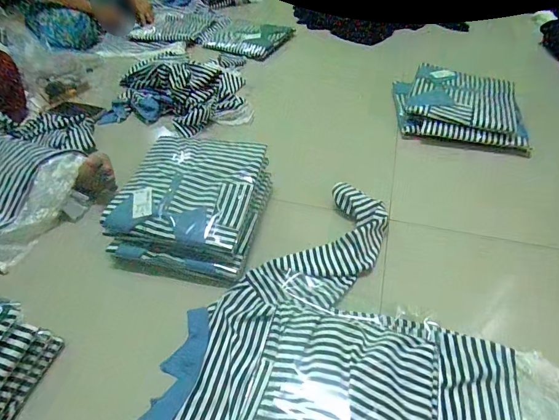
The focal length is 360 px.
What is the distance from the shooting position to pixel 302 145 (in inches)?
39.66

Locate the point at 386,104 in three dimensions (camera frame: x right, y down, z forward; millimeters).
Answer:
(326, -322, 1087)

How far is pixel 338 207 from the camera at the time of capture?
0.764m

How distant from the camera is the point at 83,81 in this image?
47.11 inches

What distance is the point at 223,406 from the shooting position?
535 millimetres

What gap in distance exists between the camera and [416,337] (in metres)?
0.577

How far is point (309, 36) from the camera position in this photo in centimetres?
138.7

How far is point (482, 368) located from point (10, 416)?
28.21 inches

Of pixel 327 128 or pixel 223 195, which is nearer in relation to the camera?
pixel 223 195

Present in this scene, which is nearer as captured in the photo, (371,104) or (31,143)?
(31,143)

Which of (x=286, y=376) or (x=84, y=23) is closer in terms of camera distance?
(x=286, y=376)

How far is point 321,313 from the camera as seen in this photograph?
60.3 cm

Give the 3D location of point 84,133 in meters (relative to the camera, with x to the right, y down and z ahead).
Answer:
(-0.548, -0.213, 1.001)

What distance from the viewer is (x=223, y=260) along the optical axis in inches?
26.37

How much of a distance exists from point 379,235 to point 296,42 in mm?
960

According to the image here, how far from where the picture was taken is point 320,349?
55.0cm

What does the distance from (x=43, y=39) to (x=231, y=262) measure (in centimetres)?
113.2

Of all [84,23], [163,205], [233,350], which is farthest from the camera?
[84,23]

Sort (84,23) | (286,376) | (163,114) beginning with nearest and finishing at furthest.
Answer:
1. (286,376)
2. (163,114)
3. (84,23)

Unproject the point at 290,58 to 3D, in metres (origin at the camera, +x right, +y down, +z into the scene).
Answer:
(0.040, -0.550, 1.291)

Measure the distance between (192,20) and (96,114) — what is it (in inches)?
27.52

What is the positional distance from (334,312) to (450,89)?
691 millimetres

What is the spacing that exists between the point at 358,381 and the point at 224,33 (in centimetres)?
134.3
